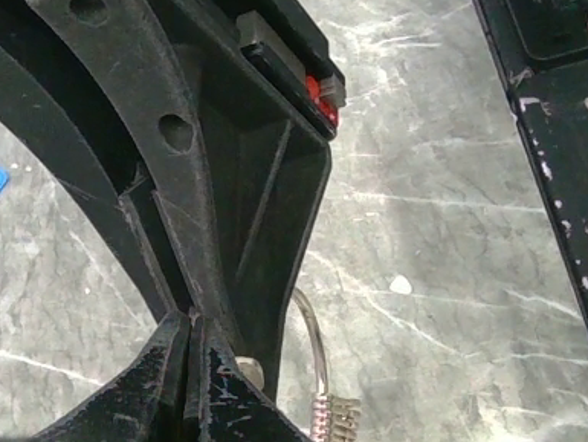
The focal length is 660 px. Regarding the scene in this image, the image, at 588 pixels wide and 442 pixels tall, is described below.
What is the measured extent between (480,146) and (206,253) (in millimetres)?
225

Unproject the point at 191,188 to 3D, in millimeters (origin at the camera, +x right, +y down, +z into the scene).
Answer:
(-24, -8, 155)

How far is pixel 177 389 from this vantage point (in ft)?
0.316

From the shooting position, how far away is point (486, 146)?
348 mm

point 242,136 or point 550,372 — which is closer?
point 242,136

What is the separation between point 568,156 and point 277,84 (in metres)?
0.206

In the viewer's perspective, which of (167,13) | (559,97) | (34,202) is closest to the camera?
(167,13)

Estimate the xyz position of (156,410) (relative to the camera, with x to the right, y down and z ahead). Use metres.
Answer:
(-0.019, 0.026, 0.087)

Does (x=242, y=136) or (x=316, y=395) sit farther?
(x=316, y=395)

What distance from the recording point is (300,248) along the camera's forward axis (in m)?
0.193

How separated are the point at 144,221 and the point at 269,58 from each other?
0.170 feet

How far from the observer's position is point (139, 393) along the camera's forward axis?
9.3 centimetres

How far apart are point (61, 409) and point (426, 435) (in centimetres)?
19.4

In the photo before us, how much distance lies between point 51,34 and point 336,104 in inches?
3.31

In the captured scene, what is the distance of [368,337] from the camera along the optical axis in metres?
0.318

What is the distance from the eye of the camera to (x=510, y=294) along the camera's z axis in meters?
0.309

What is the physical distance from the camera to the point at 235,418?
86 millimetres

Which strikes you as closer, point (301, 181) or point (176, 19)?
point (176, 19)

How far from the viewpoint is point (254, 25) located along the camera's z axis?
0.544 ft

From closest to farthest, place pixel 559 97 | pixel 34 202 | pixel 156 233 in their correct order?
pixel 156 233, pixel 559 97, pixel 34 202

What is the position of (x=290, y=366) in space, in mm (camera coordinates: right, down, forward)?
(-2, 71, 322)

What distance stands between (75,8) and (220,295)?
7.5cm

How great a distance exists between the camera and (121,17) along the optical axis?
131mm
